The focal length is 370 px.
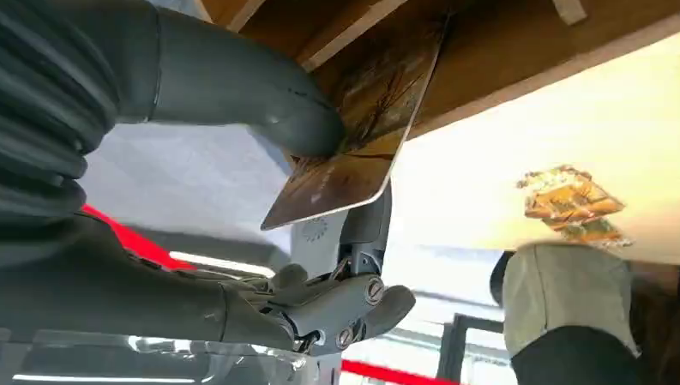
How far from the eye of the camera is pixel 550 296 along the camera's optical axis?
39.9 centimetres

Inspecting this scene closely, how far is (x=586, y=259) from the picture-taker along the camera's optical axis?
423 mm

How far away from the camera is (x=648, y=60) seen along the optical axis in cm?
22.7

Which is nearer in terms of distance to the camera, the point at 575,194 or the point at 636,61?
the point at 636,61

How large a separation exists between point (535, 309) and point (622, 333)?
0.260 ft

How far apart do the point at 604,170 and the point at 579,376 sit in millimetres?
193

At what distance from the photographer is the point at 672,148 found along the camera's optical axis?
0.28 m

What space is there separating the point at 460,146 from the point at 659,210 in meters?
0.20

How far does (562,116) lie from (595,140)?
0.130 feet

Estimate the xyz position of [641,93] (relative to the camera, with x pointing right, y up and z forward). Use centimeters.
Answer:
(20.4, 6.7, 24.8)

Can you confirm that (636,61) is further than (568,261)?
No

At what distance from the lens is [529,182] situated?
35.9 centimetres

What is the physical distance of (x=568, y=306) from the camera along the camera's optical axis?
0.38 meters

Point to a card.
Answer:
[356, 129]

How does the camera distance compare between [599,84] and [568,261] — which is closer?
[599,84]

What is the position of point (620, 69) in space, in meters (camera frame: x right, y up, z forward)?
(0.182, 0.080, 0.237)

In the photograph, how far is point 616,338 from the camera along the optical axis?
0.36 metres

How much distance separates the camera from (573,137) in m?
0.30
